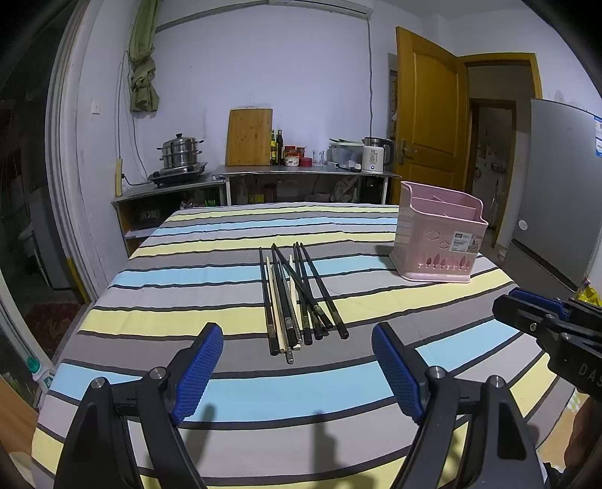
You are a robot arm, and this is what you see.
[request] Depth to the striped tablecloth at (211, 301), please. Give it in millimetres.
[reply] 286mm, roughly.
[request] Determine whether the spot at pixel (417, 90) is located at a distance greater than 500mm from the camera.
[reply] Yes
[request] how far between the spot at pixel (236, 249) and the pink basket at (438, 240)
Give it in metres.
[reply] That's roughly 0.344m.
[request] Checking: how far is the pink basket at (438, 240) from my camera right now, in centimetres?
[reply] Roughly 30.3cm from the viewpoint.
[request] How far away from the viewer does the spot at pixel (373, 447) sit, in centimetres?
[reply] Around 13.1cm.
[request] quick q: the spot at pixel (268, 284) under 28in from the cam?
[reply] Yes
